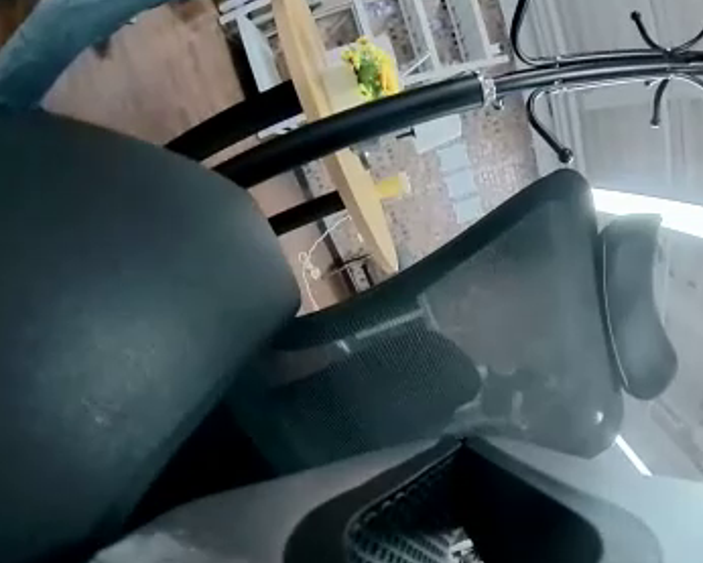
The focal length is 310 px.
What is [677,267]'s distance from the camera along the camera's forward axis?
1534 mm

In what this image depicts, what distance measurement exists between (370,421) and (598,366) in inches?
14.48

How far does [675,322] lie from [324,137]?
2825 mm

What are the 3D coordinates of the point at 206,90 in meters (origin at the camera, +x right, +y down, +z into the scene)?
(-0.834, -0.994, 1.542)

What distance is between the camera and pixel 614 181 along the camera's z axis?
6.061ft

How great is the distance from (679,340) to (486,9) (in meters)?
3.493

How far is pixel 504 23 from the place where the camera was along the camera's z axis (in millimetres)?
2057

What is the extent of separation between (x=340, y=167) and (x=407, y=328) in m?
0.319

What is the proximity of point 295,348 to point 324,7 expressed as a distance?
2.922 m

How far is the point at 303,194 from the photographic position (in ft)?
8.430

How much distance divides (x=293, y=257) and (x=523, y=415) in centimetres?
184.8

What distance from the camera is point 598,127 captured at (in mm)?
1811

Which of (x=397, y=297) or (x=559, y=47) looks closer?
(x=397, y=297)

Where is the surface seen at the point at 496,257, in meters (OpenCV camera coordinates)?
(0.165, -0.029, 0.325)

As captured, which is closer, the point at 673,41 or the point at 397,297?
the point at 397,297

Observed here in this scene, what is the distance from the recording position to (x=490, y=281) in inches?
12.95

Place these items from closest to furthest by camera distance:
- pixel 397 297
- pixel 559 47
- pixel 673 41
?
pixel 397 297 < pixel 673 41 < pixel 559 47

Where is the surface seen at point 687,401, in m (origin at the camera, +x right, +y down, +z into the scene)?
(2.939, 1.169, 1.582)

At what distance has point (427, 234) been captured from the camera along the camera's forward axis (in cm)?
278.9

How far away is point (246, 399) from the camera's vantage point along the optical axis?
1.088 feet

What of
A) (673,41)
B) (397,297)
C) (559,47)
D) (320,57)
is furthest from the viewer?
(559,47)

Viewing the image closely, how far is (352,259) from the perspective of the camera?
273.8cm

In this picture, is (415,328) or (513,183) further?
(513,183)
